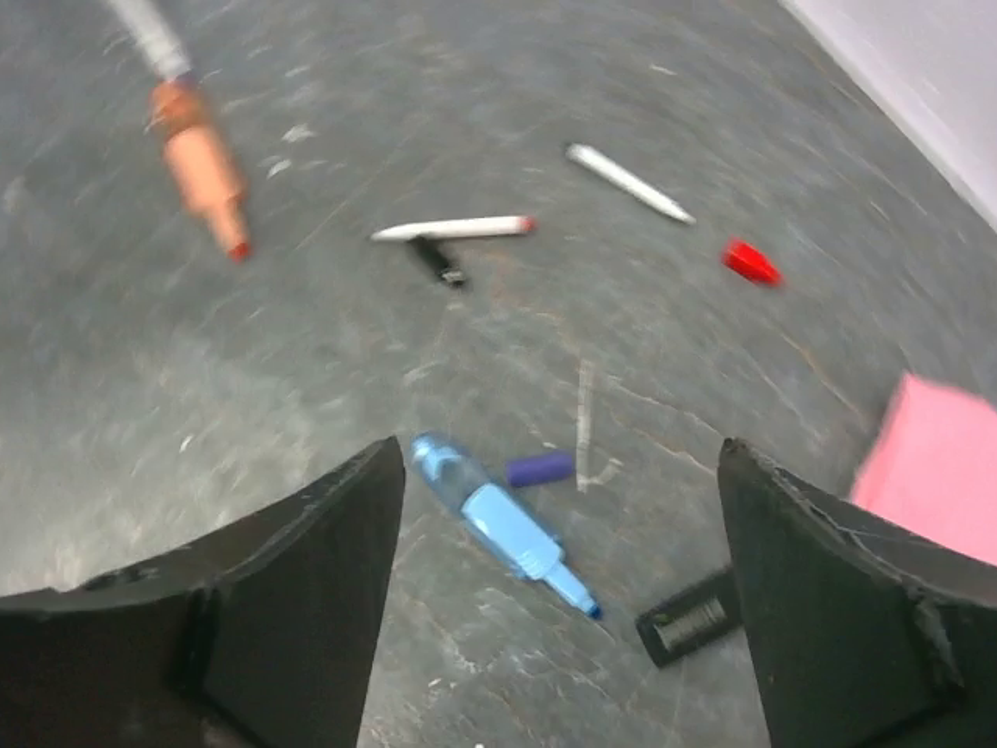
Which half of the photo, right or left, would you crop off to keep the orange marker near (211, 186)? right
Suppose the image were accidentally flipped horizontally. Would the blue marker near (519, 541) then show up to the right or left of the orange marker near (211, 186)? left
